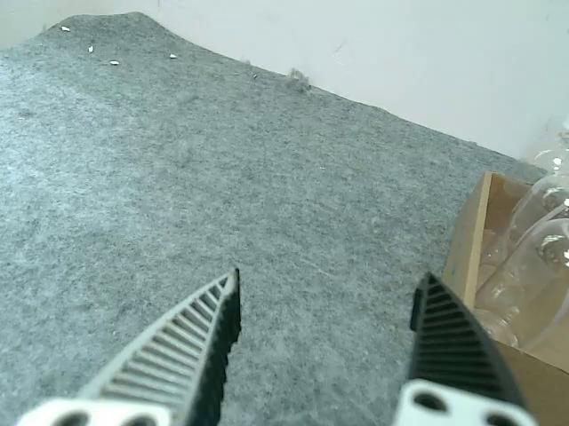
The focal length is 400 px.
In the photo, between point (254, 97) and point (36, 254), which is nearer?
point (36, 254)

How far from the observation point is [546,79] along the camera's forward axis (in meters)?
0.430

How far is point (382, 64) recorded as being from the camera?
500 millimetres

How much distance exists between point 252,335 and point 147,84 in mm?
326

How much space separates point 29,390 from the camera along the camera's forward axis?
222mm

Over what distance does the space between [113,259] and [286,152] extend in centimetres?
20.1

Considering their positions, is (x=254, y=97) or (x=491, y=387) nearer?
(x=491, y=387)

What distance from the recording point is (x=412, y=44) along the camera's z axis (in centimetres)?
47.1

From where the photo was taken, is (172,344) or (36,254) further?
(36,254)

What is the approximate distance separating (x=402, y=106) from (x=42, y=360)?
47.3 cm

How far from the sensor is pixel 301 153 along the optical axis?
1.359 feet

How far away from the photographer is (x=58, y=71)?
449 mm

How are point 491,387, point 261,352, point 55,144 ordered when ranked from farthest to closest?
point 55,144 → point 261,352 → point 491,387

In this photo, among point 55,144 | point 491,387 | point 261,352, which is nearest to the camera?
point 491,387

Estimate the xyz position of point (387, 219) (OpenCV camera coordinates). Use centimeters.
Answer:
(9.7, 0.2, 37.4)

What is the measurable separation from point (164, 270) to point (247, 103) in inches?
9.74

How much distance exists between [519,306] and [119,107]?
0.414 metres

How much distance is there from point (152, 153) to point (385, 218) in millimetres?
225

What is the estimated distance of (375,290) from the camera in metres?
0.312

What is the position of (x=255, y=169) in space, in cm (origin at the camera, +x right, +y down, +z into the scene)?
(-2.7, -4.5, 38.2)

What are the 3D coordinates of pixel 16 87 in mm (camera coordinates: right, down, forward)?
(-278, -136, 418)

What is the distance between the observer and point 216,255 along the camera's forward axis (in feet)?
0.998

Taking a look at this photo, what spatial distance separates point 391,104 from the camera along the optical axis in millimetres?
528
